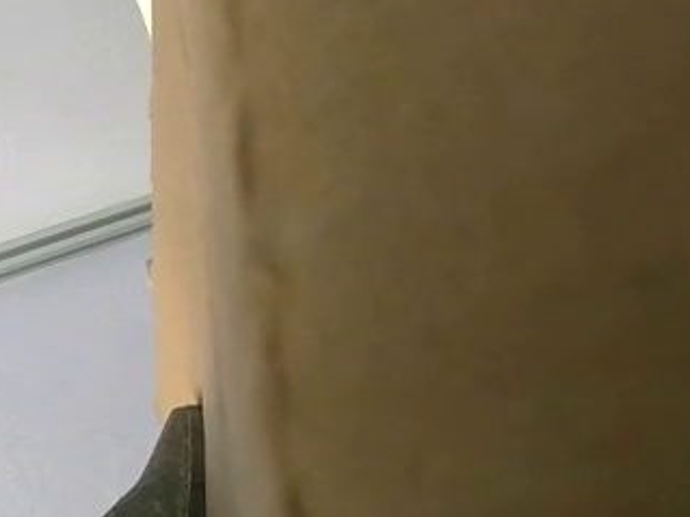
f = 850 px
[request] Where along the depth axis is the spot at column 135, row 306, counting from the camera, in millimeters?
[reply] 871 millimeters
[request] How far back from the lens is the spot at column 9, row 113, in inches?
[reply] 27.1 inches
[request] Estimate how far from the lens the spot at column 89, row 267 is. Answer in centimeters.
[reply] 88.1 centimeters
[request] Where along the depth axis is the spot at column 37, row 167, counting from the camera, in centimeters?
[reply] 77.1 centimeters
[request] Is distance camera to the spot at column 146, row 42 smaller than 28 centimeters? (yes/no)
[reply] no
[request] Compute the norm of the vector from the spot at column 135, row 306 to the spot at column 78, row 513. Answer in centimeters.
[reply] 22.2 centimeters
